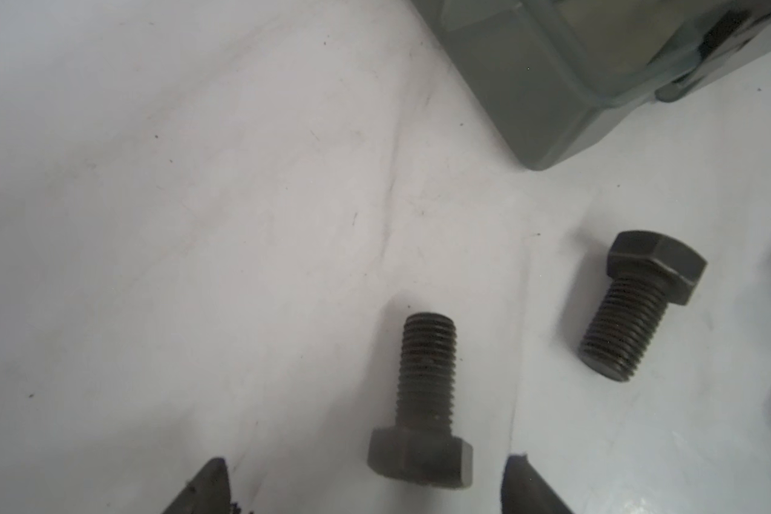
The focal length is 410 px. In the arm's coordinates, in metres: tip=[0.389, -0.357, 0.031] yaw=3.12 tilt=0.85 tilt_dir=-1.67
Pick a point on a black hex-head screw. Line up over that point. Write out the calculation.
Black hex-head screw: pixel (654, 266)
Spot straight below the gripper: (363, 472)
Error right in the picture ≈ 0.080 m
Error up in the picture ≈ 0.050 m
Picture right, in the arm's axes = (cos(yaw), sin(yaw)) = (cos(3.12), sin(3.12)) = (-1.000, 0.022)
Picture up, in the arm's axes = (-sin(yaw), cos(yaw)) = (-0.022, -1.000)
Move = error right × picture right + error up × picture up = 0.080 × (-1.000, 0.022) + 0.050 × (-0.022, -1.000) = (-0.081, -0.048) m
New position = tip + move = (0.389, -0.357) + (-0.081, -0.048) = (0.308, -0.405) m
Distance to move = √((-0.081)² + (-0.048)²) = 0.094 m
Lined up before the move (within 0.02 m)? 0.094 ≥ 0.02, so no
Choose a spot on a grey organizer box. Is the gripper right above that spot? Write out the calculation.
Grey organizer box: pixel (589, 6)
Spot straight below the gripper: (363, 472)
Error right in the picture ≈ 0.094 m
Error up in the picture ≈ 0.164 m
Picture right, in the arm's axes = (cos(yaw), sin(yaw)) = (cos(3.12), sin(3.12)) = (-1.000, 0.022)
Picture up, in the arm's axes = (-sin(yaw), cos(yaw)) = (-0.022, -1.000)
Move = error right × picture right + error up × picture up = 0.094 × (-1.000, 0.022) + 0.164 × (-0.022, -1.000) = (-0.098, -0.162) m
New position = tip + move = (0.389, -0.357) + (-0.098, -0.162) = (0.291, -0.519) m
Distance to move = √((-0.098)² + (-0.162)²) = 0.189 m
Lined up (within 0.02 m)? 0.189 ≥ 0.02, so no
